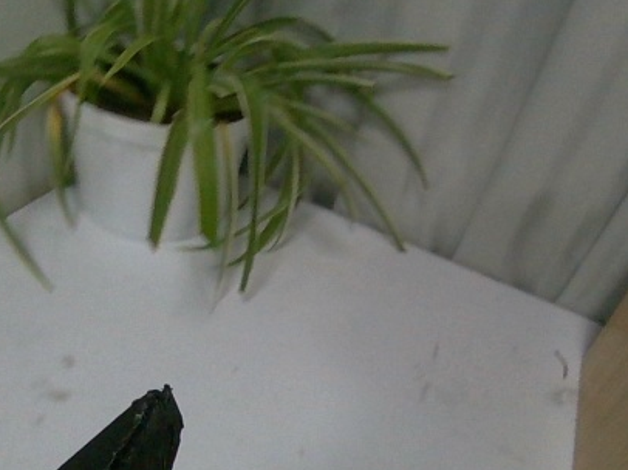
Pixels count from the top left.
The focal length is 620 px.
> Could you estimate how much farther the point at (600, 291) is from the camera than the point at (249, 368)? Use mm.
111 millimeters
> How far off is the point at (520, 449) from whoever took this picture? Use mm.
476 millimeters
> Checking: how far is the point at (339, 450) from my camera right now? Use mm.
445 millimeters
> The point at (178, 300) closer than 200 millimeters to the lens?
no
> What's the distance to the point at (274, 466) from the camera position? Use mm.
424 millimeters
> What's the camera depth reading for the point at (197, 155)? Use mm.
461 millimeters
